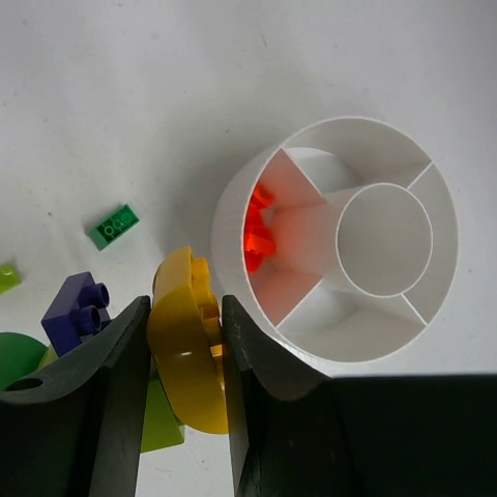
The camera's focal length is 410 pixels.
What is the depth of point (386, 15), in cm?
35.1
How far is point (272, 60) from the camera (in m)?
0.327
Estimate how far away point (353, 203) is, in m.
0.256
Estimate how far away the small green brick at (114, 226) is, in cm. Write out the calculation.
Actual span ≈ 3.5 cm
Endpoints: (93, 241), (134, 212)
Span in the image = √((134 - 93)² + (241 - 212)²) = 50 px
Depth = focal length · actual span / span in the image = 410 · 3.5 / 50 = 28.7 cm
